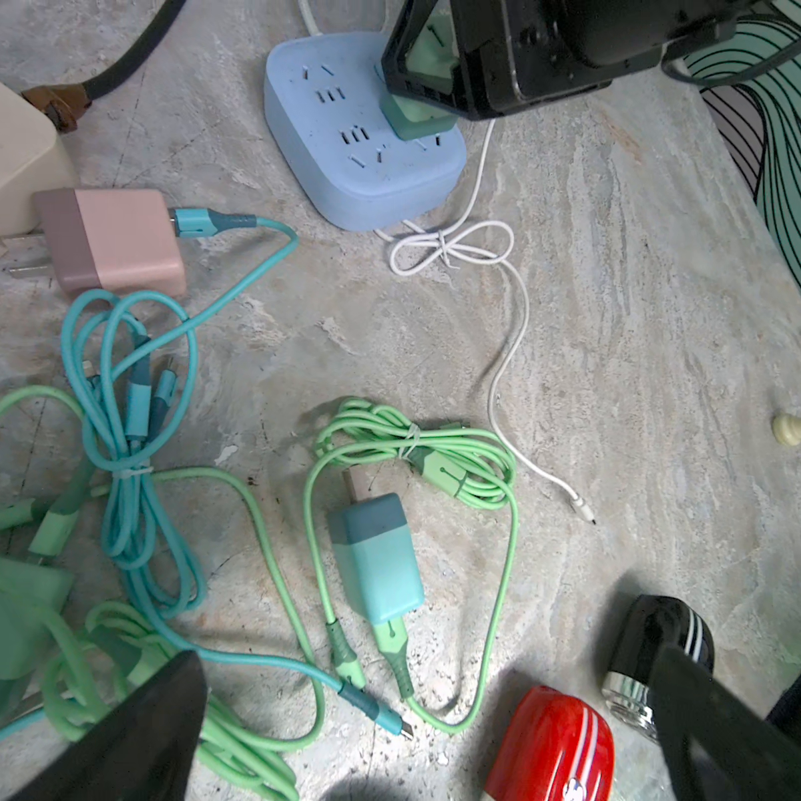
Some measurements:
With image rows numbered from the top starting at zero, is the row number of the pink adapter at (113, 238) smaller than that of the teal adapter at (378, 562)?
yes
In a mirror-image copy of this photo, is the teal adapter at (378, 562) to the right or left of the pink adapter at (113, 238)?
left
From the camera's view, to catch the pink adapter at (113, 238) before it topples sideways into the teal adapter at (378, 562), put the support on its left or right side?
right
